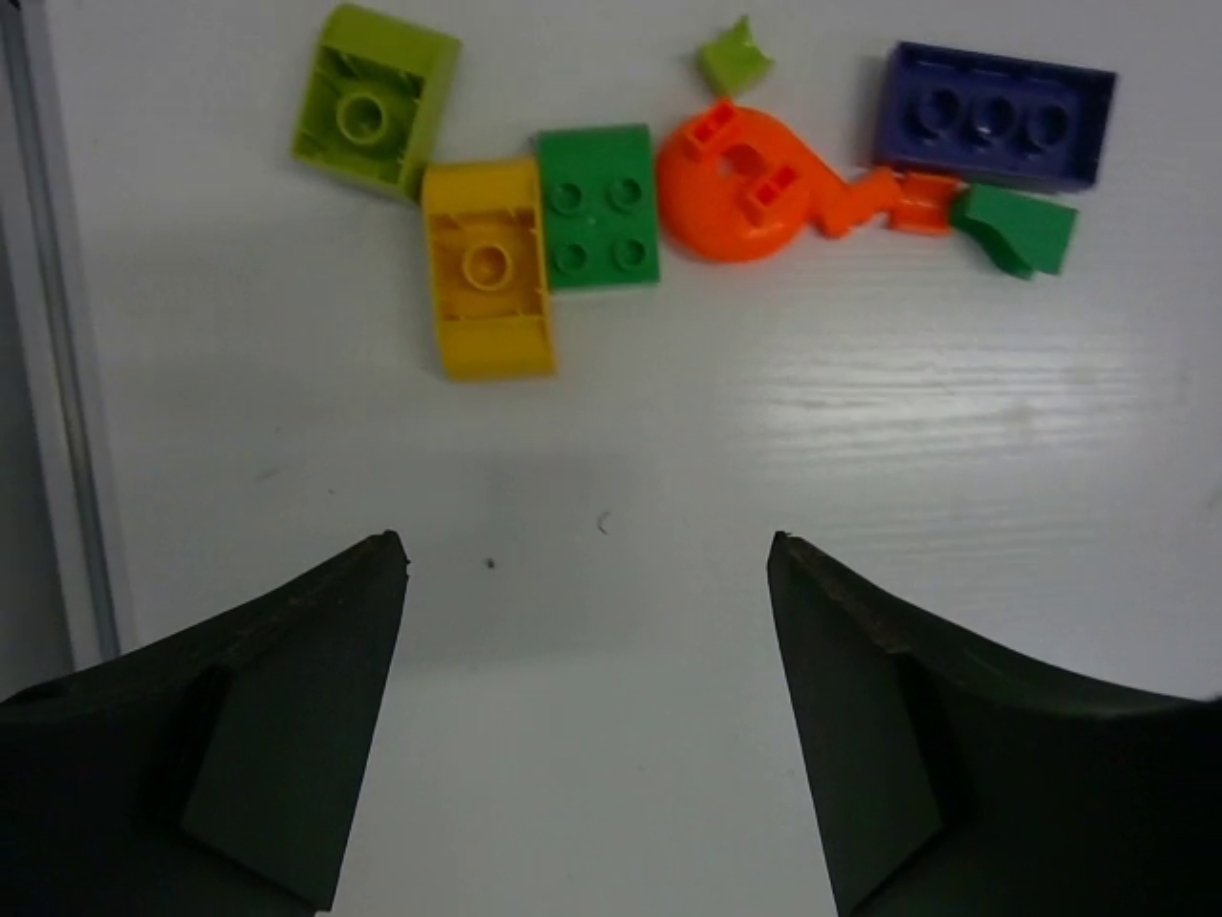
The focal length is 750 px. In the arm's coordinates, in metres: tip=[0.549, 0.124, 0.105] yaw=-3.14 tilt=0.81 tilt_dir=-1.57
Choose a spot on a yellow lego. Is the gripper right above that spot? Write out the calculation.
Yellow lego: at (482, 205)
Where the gripper would land: (595, 501)
Error right in the picture ≈ -0.030 m
Error up in the picture ≈ 0.084 m
Picture right, in the arm's axes = (cos(yaw), sin(yaw)) = (cos(-3.14), sin(-3.14)) = (-1.000, -0.002)
Picture up, in the arm's axes = (-sin(yaw), cos(yaw)) = (0.002, -1.000)
Move = error right × picture right + error up × picture up = -0.030 × (-1.000, -0.002) + 0.084 × (0.002, -1.000) = (0.030, -0.084) m
Goal = tip + move = (0.549, 0.124) + (0.030, -0.084) = (0.579, 0.040) m
Length of the move = √(0.030² + (-0.084)²) = 0.089 m
Lined up (within 0.02 m)? 0.089 ≥ 0.02, so no
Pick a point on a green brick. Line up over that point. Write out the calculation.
Green brick: at (596, 170)
Where the gripper would land: (595, 501)
Error right in the picture ≈ 0.001 m
Error up in the picture ≈ 0.093 m
Picture right, in the arm's axes = (cos(yaw), sin(yaw)) = (cos(-3.14), sin(-3.14)) = (-1.000, -0.002)
Picture up, in the arm's axes = (-sin(yaw), cos(yaw)) = (0.002, -1.000)
Move = error right × picture right + error up × picture up = 0.001 × (-1.000, -0.002) + 0.093 × (0.002, -1.000) = (-0.001, -0.093) m
Goal = tip + move = (0.549, 0.124) + (-0.001, -0.093) = (0.548, 0.031) m
Length of the move = √((-0.001)² + (-0.093)²) = 0.093 m
Lined up before moving (within 0.02 m)? 0.093 ≥ 0.02, so no
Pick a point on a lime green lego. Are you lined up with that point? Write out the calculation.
Lime green lego: at (379, 77)
Where the gripper would land: (595, 501)
Error right in the picture ≈ -0.058 m
Error up in the picture ≈ 0.119 m
Picture right, in the arm's axes = (cos(yaw), sin(yaw)) = (cos(-3.14), sin(-3.14)) = (-1.000, -0.002)
Picture up, in the arm's axes = (-sin(yaw), cos(yaw)) = (0.002, -1.000)
Move = error right × picture right + error up × picture up = -0.058 × (-1.000, -0.002) + 0.119 × (0.002, -1.000) = (0.058, -0.119) m
Goal = tip + move = (0.549, 0.124) + (0.058, -0.119) = (0.607, 0.005) m
Length of the move = √(0.058² + (-0.119)²) = 0.132 m
Lined up (within 0.02 m)? 0.132 ≥ 0.02, so no
